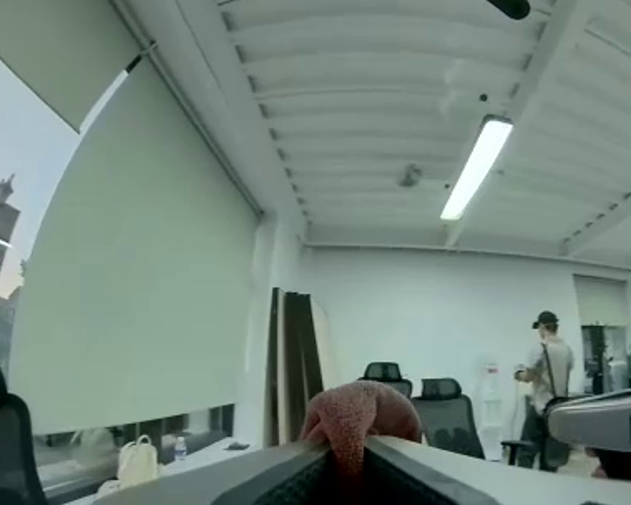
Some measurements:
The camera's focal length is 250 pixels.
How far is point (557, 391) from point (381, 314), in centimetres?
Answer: 209.9 centimetres
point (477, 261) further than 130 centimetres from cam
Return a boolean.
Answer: True
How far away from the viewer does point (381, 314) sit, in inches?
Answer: 119.0 inches
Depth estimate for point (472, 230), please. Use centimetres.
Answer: 307.9 centimetres
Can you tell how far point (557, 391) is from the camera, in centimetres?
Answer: 120.6 centimetres
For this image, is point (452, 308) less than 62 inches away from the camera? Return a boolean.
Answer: False
